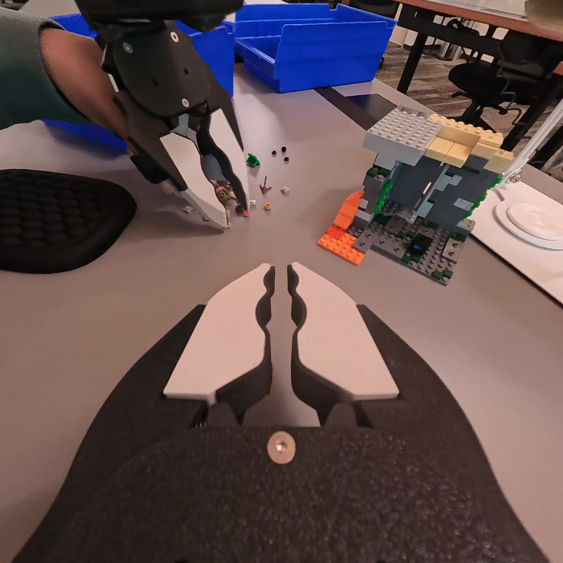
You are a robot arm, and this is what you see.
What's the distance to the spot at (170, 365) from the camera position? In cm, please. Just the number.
7.1
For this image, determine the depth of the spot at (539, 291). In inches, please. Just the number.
9.2
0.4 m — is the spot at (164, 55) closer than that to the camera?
Yes.
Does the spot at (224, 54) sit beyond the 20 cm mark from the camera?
Yes.
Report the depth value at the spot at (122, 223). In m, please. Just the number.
0.245
